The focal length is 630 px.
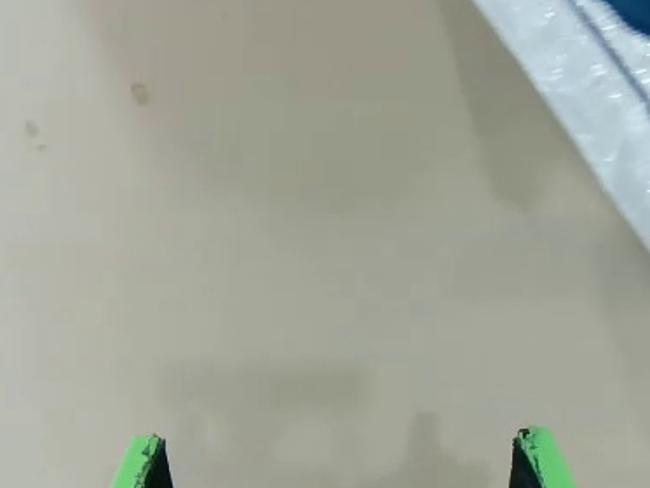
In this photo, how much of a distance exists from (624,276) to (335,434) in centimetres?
15.9

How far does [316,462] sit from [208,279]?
100 mm

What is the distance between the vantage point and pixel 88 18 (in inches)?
12.80

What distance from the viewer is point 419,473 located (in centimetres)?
27.5

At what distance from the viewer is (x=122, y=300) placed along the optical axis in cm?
29.8

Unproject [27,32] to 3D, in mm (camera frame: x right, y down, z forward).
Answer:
(-175, -124, 328)

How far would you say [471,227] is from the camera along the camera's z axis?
29.1 centimetres

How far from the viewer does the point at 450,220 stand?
0.29 metres

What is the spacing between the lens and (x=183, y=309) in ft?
0.97

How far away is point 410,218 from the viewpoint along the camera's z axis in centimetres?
29.4

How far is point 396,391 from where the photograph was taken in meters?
0.28

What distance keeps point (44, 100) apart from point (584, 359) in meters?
0.31

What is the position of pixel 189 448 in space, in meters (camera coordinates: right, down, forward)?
(-0.066, 0.097, 0.284)

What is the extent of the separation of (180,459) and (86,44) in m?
0.23

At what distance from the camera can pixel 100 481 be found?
28.4 cm

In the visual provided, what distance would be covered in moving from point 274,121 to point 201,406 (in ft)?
0.47

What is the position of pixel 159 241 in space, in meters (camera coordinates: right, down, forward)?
(-0.081, -0.002, 0.301)
